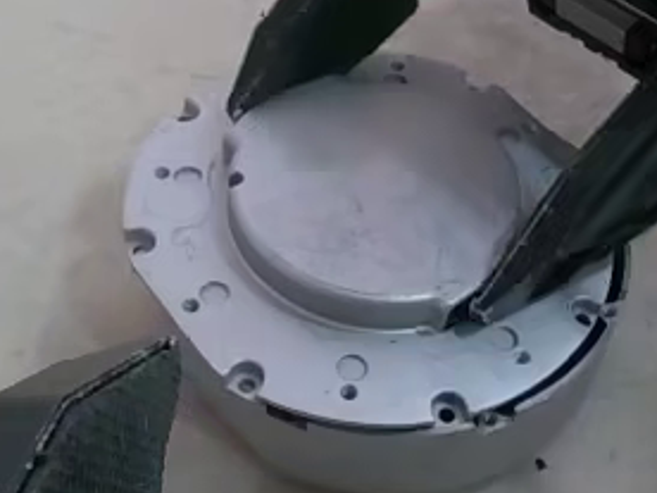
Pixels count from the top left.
- i need the depth for the short round silver-grey motor housing located at 396,429
Answer in cm. Reply in plain English.
- Roughly 15.1 centimetres.
- For this photo, is the flat pale grey metal lid located at 363,210 or point 405,67 closer to the camera? Reply in plain English.
- That's the flat pale grey metal lid located at 363,210.
- Can you measure the flat pale grey metal lid located at 363,210 to the short round silver-grey motor housing located at 396,429 (cm)? Reply in plain English.
- Roughly 4.4 centimetres.
- the depth at point 424,98 (cm)? Reply in plain English.
- That's 19.8 centimetres.
- Ranking point 646,175 and point 22,215 by distance from the camera, which comes out farther? Reply in plain English.
- Point 22,215, I'd say.
- How far is it from point 477,346 over to point 405,67 (cm)? Reply in plain English.
- Roughly 7.4 centimetres.
- I'd like to know which is nearer the camera: point 467,206 or point 127,382. Reply in plain English.
- Point 127,382 is nearer.
- distance from camera to point 477,346 (cm)? Reply in plain English.
- 16.0 centimetres, roughly.
